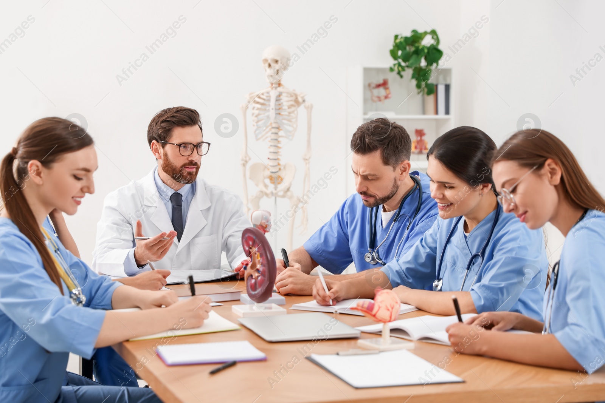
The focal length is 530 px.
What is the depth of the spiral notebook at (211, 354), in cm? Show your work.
Edge pixels: (159, 356), (258, 349)
True span ≈ 24.9 cm
Span in pixels = √((258 − 159)² + (356 − 349)²) = 99 px
Depth = focal length × true span ÷ span in pixels = 530 × 24.9 ÷ 99 = 133.3 cm
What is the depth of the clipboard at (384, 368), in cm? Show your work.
Edge pixels: (306, 357), (463, 381)
True span ≈ 36.7 cm
Span in pixels = √((463 − 306)² + (381 − 357)²) = 159 px
Depth = focal length × true span ÷ span in pixels = 530 × 36.7 ÷ 159 = 122.3 cm
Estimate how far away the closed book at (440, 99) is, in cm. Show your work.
Edge pixels: (441, 83), (441, 115)
True span ≈ 28.6 cm
Span in pixels = 115 − 83 = 32 px
Depth = focal length × true span ÷ span in pixels = 530 × 28.6 ÷ 32 = 473.7 cm
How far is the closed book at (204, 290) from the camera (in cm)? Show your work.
Edge pixels: (169, 287), (240, 295)
True span ≈ 27.2 cm
Span in pixels = √((240 − 169)² + (295 − 287)²) = 71 px
Depth = focal length × true span ÷ span in pixels = 530 × 27.2 ÷ 71 = 203.0 cm
